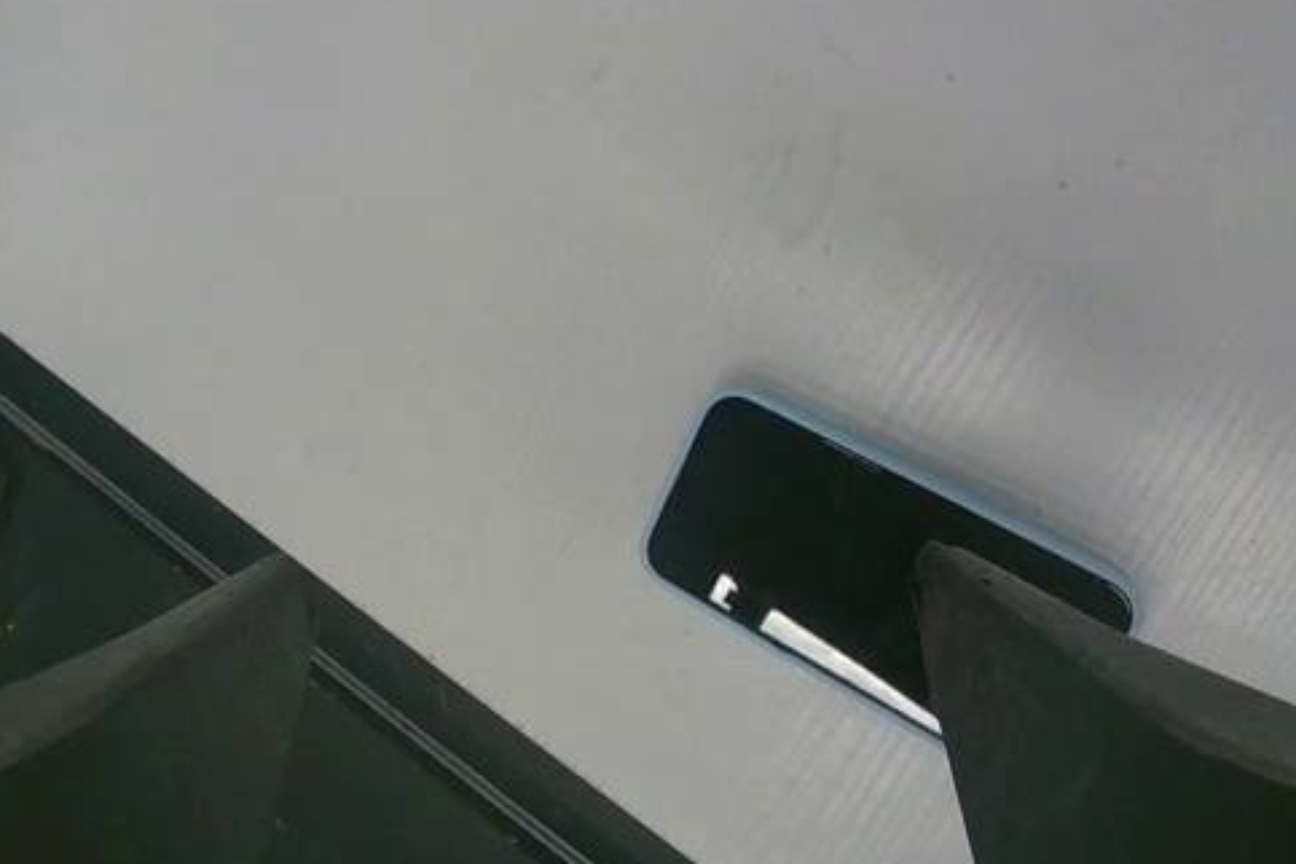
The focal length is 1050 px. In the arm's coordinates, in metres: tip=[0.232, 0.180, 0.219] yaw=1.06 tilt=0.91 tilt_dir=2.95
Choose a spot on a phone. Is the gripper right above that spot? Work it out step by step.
Phone: at (790, 527)
Spot straight below the gripper: (857, 483)
Offset right in the picture ≈ -0.022 m
Offset up in the picture ≈ -0.014 m
Picture right, in the arm's axes = (cos(yaw), sin(yaw)) = (cos(1.06), sin(1.06)) = (0.489, 0.872)
Picture up, in the arm's axes = (-sin(yaw), cos(yaw)) = (-0.872, 0.489)
Move = offset right × picture right + offset up × picture up = -0.022 × (0.489, 0.872) + (-0.014) × (-0.872, 0.489) = (0.001, -0.026) m
Goal = tip + move = (0.232, 0.180) + (0.001, -0.026) = (0.233, 0.154) m
Length of the move = √(0.001² + (-0.026)²) = 0.026 m
Lined up (within 0.02 m)? 0.026 ≥ 0.02, so no
